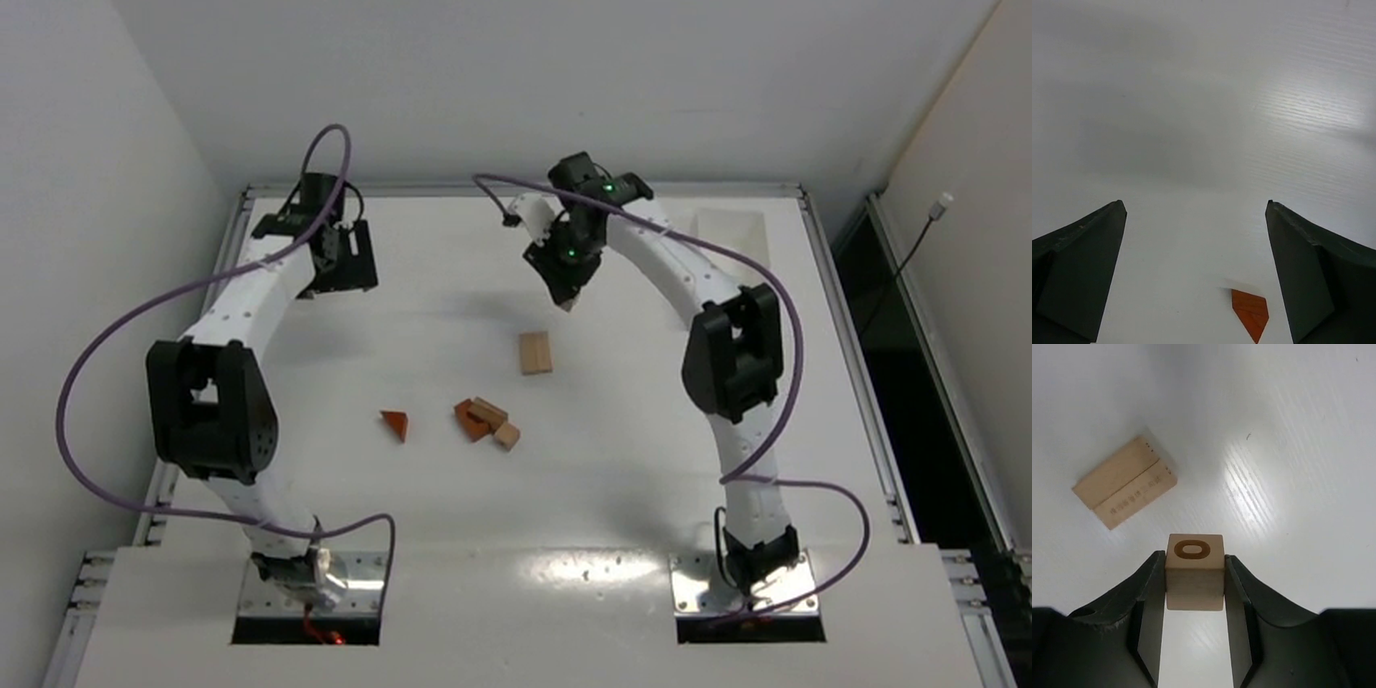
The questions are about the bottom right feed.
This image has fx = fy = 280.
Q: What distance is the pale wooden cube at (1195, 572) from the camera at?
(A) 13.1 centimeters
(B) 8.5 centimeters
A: A
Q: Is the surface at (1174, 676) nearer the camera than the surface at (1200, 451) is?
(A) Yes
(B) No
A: B
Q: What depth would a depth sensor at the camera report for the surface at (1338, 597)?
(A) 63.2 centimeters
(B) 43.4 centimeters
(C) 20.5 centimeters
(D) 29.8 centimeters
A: D
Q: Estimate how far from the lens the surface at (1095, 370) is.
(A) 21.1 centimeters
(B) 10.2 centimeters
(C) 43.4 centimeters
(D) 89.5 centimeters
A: A
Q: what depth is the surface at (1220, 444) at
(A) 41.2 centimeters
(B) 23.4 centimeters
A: B
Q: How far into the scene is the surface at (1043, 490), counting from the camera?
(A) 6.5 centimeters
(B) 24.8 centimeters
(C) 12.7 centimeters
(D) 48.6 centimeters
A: B
